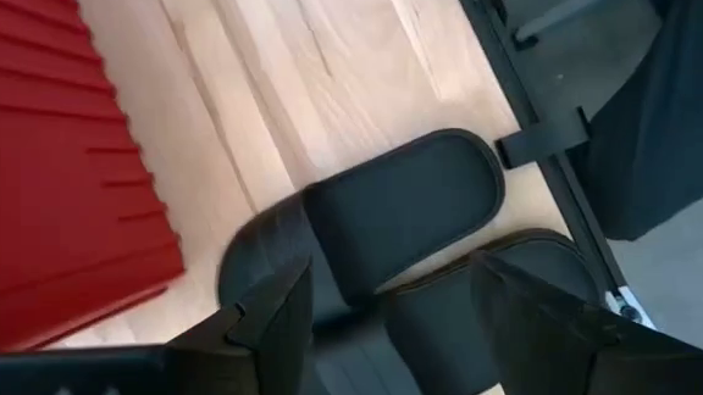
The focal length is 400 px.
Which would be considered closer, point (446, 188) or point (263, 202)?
point (446, 188)

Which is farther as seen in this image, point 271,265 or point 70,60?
point 70,60

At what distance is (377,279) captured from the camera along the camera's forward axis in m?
0.308

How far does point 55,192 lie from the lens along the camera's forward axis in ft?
0.943

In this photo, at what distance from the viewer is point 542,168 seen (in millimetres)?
291

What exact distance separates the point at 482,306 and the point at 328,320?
8.21 inches

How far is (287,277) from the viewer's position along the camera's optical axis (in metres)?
0.088

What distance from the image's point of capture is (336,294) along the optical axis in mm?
282

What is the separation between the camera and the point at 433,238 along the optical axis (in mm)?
293

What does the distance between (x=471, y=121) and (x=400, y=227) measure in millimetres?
99

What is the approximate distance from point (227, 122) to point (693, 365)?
364mm

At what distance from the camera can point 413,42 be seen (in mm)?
312

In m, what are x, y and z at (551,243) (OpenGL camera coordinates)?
(0.137, -0.031, -0.268)

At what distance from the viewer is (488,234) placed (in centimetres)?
30.1

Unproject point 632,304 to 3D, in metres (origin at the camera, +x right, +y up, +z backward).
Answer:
(0.206, -0.078, -0.284)

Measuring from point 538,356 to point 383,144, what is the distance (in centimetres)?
26.4

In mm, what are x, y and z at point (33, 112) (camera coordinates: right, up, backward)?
(-240, 64, -297)

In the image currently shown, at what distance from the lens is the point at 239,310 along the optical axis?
7.1 cm

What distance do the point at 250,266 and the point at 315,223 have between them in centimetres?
6.5

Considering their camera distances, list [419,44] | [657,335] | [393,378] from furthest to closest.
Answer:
[419,44] → [393,378] → [657,335]

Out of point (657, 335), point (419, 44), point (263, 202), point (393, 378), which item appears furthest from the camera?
point (263, 202)

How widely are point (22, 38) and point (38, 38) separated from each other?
0.016 meters
